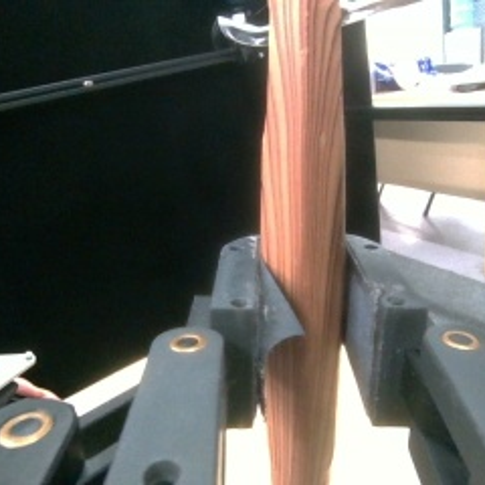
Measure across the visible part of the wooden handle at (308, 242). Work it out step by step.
Real size ~ 1.8 cm
Opposite edges: (259, 242), (342, 242)
Size in the image = 342 - 259 = 83 px
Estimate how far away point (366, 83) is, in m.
1.251
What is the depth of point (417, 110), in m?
1.120
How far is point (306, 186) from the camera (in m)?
0.084
